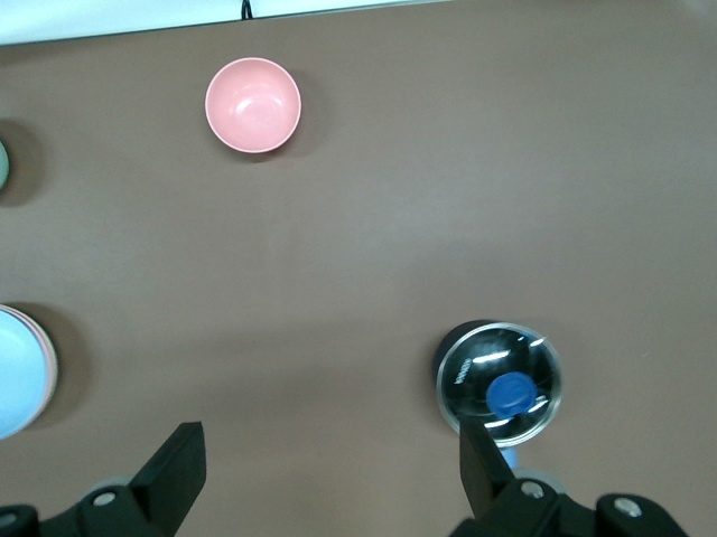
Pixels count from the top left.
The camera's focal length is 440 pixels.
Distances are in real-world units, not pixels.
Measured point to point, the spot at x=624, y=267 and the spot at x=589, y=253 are 60 mm apart.
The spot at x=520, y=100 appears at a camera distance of 659 mm.
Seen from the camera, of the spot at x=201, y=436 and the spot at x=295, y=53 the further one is the spot at x=295, y=53.
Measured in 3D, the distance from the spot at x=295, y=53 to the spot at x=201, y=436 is 642 mm.
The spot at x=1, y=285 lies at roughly 666 mm from the camera.
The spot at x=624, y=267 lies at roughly 668 mm from the camera.
